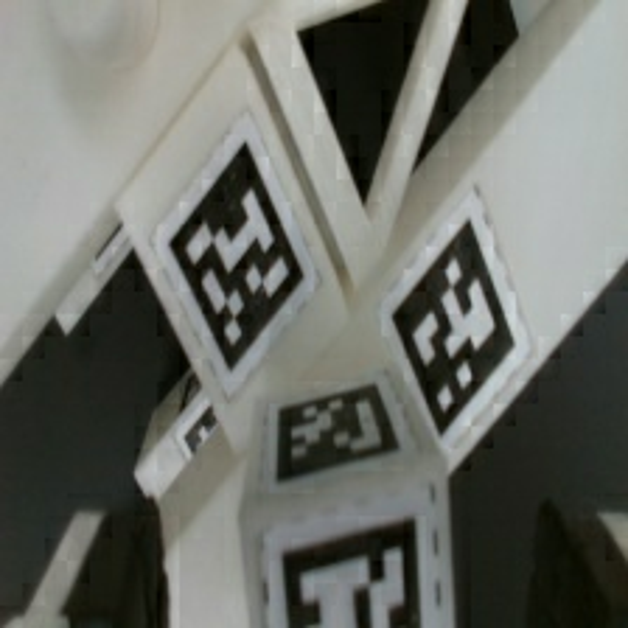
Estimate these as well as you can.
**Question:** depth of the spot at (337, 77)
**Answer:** 18cm

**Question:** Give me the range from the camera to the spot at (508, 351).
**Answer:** 11cm

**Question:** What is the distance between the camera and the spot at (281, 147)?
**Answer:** 10cm

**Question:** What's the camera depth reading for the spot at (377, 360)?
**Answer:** 11cm

